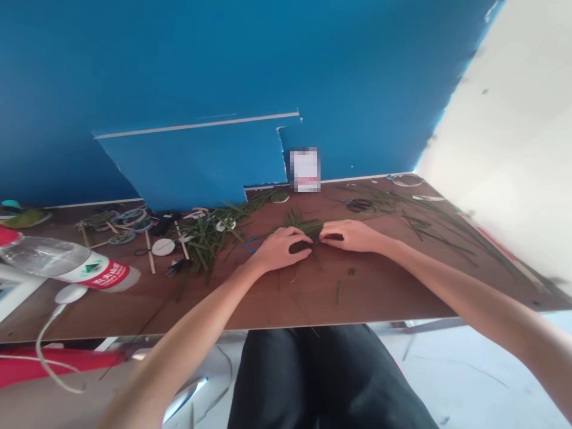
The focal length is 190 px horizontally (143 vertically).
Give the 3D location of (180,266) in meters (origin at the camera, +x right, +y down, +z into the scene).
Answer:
(-0.229, 0.151, 0.418)

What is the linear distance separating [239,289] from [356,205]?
382 mm

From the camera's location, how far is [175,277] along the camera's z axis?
400mm

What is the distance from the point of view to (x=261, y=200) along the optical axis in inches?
22.66

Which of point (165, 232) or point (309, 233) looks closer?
point (309, 233)

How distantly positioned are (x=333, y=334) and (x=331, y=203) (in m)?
0.421

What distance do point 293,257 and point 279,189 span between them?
0.328 m

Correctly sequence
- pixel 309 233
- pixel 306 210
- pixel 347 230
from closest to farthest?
pixel 347 230, pixel 309 233, pixel 306 210

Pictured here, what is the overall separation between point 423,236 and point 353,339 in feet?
1.138

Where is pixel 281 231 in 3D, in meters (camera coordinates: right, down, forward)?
(-0.010, 0.048, 0.404)

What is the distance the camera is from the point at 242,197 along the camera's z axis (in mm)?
551

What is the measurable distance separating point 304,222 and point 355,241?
15.5 centimetres

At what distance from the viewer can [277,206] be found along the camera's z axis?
1.783 ft

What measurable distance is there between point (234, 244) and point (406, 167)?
59.4 cm

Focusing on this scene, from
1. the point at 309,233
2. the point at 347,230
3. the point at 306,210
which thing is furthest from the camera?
the point at 306,210

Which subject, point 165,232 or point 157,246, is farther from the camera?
point 165,232

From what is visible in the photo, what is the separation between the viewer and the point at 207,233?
1.568 ft

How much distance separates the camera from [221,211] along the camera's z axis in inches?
21.41

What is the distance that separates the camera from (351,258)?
372mm

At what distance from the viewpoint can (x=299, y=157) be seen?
50.6cm

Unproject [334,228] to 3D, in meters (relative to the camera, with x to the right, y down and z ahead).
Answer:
(0.096, 0.036, 0.364)

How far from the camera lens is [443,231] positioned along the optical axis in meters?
0.393

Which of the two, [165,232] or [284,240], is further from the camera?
[165,232]
